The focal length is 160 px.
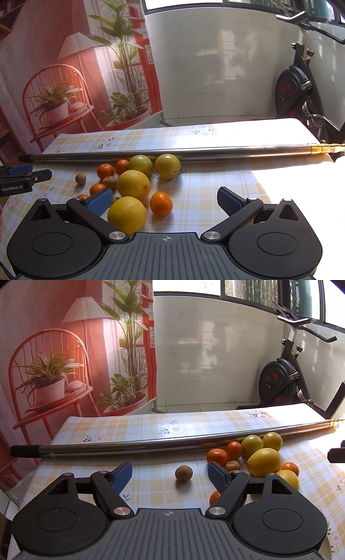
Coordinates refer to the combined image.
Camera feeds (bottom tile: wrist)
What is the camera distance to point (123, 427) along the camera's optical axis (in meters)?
0.388

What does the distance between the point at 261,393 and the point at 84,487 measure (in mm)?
1538

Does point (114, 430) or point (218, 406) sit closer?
point (114, 430)

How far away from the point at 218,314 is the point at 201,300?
18.3 cm

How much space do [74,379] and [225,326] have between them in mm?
1204

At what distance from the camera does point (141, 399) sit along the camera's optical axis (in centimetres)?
106.7

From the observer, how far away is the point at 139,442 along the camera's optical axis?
29.8cm

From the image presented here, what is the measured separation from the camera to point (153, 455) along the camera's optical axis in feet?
1.004

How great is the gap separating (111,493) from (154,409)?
47.72 inches

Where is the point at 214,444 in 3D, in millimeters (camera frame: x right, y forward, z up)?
(88, 308, -36)

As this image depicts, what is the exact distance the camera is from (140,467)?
28.3cm

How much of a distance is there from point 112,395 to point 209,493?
2.656 ft

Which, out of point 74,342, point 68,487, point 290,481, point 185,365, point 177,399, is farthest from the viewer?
point 177,399

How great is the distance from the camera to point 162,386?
4.462ft

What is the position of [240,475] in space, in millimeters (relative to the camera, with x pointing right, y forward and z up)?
(45, 92, -32)

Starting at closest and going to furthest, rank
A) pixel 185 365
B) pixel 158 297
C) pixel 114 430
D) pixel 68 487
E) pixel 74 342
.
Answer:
pixel 68 487, pixel 114 430, pixel 74 342, pixel 158 297, pixel 185 365

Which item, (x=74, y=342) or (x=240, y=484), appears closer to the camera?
(x=240, y=484)

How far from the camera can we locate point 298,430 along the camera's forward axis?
327mm

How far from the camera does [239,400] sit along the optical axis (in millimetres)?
1529

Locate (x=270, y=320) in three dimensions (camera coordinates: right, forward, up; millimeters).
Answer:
(952, 1049, 987)

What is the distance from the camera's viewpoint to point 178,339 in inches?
45.37

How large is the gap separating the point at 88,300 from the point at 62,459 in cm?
71.6

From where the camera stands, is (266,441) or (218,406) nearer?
(266,441)
